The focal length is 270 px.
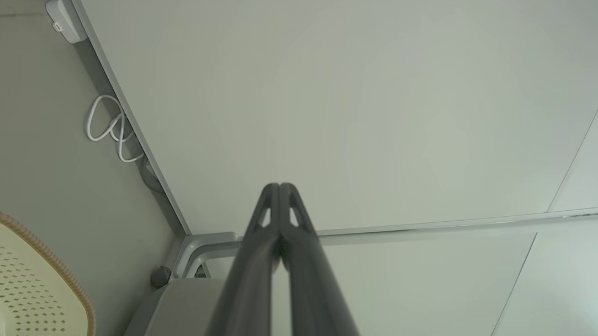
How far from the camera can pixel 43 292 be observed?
36.1cm

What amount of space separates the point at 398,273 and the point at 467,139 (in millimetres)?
525

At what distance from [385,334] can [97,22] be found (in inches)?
57.21

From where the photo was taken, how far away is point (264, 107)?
66.1 cm

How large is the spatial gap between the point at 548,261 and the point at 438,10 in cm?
90.2

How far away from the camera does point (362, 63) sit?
608 millimetres

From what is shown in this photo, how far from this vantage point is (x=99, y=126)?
2.144 feet

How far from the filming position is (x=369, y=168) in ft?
2.46

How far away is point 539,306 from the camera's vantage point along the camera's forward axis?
1.02 m

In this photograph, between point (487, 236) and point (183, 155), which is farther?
point (487, 236)

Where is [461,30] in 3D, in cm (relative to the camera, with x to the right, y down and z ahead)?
(34.2, -29.1, 57.3)

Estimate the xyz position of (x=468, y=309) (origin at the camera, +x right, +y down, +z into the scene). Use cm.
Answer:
(66.4, 55.6, 104.7)

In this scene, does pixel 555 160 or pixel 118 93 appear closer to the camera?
pixel 118 93

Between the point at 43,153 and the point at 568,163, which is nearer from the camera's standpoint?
the point at 43,153

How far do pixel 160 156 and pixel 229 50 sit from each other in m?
0.36

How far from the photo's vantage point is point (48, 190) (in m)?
0.50

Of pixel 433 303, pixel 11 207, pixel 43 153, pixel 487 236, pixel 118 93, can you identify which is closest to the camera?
pixel 11 207

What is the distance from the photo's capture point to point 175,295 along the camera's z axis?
0.70 metres

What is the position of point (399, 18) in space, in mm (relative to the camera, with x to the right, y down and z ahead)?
(208, -310, 563)

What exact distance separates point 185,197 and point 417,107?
69.3cm

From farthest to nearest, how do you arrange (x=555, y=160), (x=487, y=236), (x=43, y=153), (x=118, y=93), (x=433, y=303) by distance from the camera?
(x=433, y=303) > (x=487, y=236) > (x=555, y=160) > (x=118, y=93) > (x=43, y=153)

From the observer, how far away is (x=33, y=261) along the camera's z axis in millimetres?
327

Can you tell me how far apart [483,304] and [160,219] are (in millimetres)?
1223
